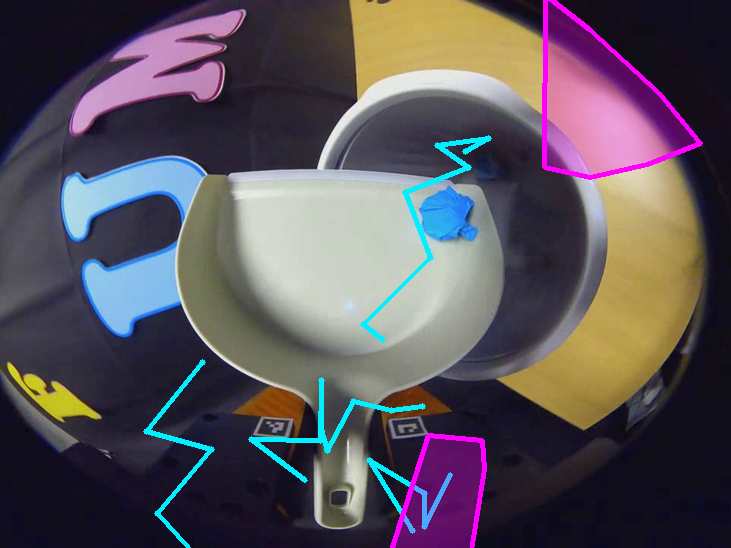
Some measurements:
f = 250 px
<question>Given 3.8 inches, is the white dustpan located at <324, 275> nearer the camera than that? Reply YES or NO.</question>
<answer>NO</answer>
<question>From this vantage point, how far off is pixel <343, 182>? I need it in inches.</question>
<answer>5.5 inches</answer>
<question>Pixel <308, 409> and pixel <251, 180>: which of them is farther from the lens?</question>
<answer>Pixel <251, 180></answer>
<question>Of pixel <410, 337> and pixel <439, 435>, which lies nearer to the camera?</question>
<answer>Pixel <439, 435></answer>
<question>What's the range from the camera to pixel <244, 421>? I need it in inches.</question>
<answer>2.6 inches</answer>
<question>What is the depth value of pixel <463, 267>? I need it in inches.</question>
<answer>5.5 inches</answer>
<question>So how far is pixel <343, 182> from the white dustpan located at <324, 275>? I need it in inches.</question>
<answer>2.6 inches</answer>
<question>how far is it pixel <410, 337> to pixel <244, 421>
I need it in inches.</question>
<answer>4.0 inches</answer>
